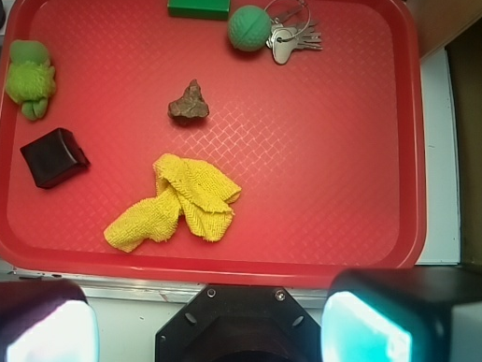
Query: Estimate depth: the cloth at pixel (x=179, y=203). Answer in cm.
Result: The cloth at pixel (x=179, y=203) sits about 26.0 centimetres away.
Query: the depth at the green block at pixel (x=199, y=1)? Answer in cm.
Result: Looks like 29.7 centimetres.
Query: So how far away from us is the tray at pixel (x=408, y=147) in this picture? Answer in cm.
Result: It's roughly 28.1 centimetres from the lens.
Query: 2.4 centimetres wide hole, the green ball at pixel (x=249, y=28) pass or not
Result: No.
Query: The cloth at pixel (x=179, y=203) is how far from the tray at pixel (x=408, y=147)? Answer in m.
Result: About 0.221 metres.
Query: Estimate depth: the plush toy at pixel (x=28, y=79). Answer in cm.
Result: The depth is 27.9 centimetres.
